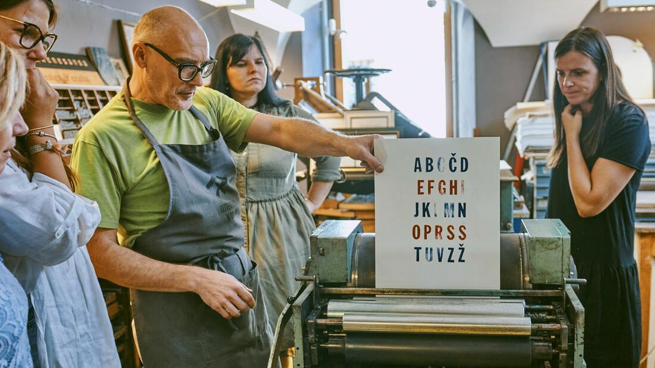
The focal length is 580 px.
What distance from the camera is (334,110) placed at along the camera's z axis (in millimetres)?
3976

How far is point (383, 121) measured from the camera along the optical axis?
3559mm

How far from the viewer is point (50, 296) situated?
1.30m

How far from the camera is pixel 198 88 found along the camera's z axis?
176 centimetres

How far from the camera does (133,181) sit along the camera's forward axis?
4.82ft

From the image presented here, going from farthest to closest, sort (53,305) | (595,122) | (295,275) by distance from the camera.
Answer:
(295,275)
(595,122)
(53,305)

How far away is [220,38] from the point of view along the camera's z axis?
18.8 ft

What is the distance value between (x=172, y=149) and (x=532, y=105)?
9.94 feet

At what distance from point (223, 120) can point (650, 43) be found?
17.0 ft

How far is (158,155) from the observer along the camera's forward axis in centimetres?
147

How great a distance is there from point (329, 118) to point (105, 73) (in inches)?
57.8

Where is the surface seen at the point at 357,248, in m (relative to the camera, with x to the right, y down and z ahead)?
(0.07, 0.15, 1.34)

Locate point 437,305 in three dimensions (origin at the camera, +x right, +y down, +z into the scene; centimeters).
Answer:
(23, 25, 118)

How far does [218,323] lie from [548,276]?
86 centimetres

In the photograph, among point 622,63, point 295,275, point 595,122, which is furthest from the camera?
point 622,63

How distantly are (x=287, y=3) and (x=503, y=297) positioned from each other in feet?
17.0

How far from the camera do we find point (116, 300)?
7.88 feet

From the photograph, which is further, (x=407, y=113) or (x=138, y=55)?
(x=407, y=113)

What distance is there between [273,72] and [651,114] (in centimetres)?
314

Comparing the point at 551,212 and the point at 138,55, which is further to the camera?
the point at 551,212

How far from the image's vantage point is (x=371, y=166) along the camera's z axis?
4.38ft

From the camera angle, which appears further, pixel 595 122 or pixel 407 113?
pixel 407 113

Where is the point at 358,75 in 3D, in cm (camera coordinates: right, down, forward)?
(23, -80, 427)
